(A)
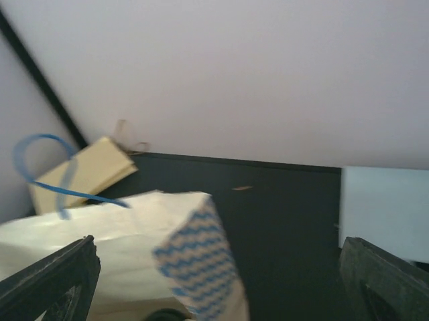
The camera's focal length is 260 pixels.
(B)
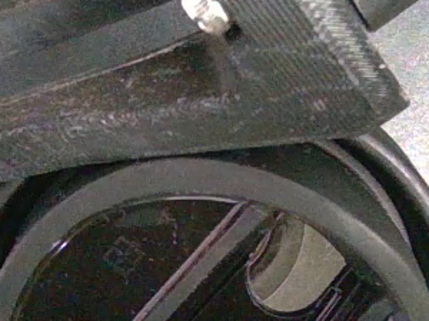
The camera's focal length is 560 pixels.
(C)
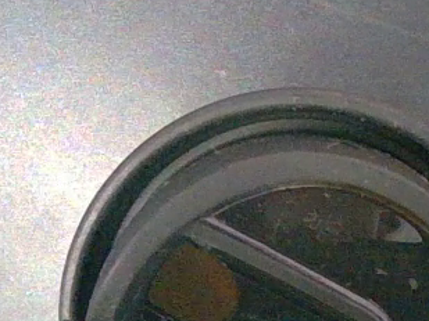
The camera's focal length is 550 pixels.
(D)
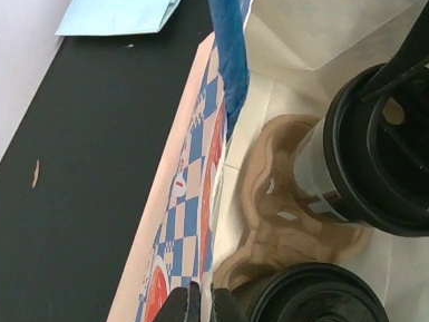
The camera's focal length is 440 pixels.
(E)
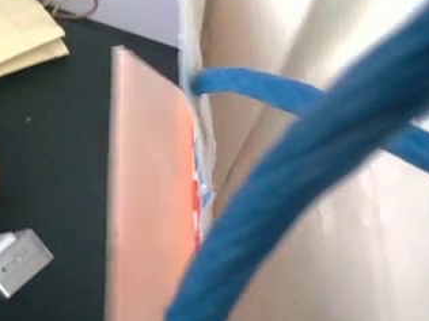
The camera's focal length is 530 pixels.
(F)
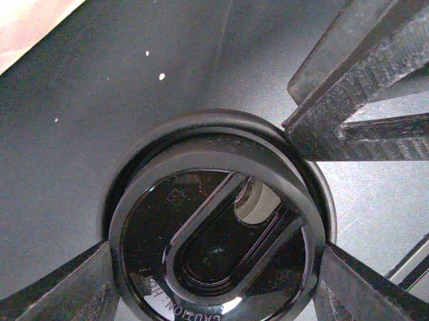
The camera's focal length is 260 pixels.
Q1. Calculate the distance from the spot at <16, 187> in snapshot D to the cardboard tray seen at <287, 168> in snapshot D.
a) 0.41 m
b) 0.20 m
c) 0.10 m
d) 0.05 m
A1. a

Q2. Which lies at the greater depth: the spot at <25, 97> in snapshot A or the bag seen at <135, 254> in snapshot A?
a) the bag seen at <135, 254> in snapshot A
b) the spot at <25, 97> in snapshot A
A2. b

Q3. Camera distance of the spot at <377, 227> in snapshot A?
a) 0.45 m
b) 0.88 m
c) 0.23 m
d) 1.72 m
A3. a

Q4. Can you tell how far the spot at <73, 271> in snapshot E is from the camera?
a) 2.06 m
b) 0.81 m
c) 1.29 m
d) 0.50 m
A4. d

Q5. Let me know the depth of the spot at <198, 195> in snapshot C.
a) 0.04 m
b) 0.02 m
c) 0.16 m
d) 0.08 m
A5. d

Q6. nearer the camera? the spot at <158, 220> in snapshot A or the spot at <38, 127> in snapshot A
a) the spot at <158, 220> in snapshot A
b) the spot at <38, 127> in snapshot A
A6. a

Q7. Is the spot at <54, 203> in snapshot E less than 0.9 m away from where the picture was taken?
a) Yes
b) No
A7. a

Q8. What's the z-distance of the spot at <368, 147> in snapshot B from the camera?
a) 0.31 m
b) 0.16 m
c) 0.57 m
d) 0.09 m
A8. d

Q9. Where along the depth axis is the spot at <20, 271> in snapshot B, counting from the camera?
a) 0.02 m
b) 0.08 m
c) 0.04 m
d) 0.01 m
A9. b

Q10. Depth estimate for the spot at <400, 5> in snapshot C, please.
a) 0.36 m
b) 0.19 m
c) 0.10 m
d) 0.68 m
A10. b

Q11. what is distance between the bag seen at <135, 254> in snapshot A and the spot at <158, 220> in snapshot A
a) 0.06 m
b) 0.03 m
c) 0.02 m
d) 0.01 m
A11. a

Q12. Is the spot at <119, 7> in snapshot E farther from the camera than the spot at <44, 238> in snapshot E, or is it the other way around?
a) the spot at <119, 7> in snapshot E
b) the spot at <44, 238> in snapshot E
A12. a

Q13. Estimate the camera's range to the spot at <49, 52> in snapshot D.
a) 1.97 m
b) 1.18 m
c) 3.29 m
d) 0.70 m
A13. d

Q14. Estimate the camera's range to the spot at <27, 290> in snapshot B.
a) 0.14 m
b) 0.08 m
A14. b

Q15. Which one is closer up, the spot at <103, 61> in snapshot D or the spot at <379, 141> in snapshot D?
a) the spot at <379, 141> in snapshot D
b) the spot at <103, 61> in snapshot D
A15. a

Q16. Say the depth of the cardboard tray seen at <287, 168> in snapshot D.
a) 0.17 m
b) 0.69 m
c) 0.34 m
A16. c

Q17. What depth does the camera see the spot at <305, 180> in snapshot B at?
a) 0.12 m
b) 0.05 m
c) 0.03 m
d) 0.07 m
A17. d

